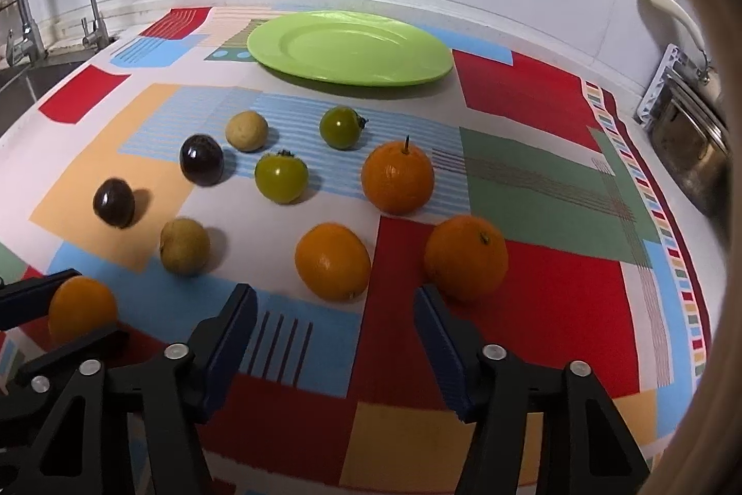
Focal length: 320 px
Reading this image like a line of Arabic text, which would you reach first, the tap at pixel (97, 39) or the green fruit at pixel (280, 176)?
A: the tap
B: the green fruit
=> B
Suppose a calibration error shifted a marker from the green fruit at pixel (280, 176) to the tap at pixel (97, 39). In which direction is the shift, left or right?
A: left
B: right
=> A
